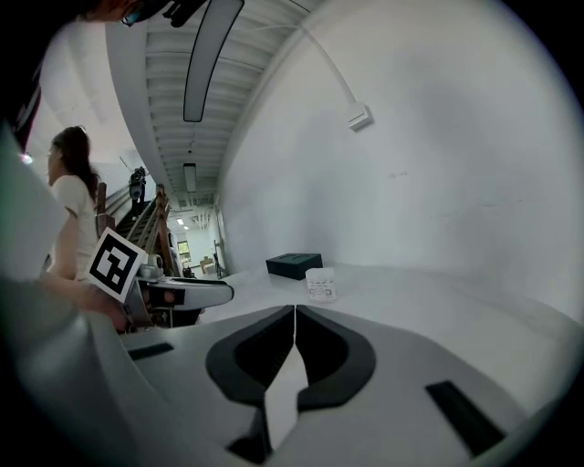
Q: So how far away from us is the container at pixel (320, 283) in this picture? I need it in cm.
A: About 33.6 cm
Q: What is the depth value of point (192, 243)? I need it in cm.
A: About 333.4 cm
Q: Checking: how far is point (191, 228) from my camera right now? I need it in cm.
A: About 337.0 cm
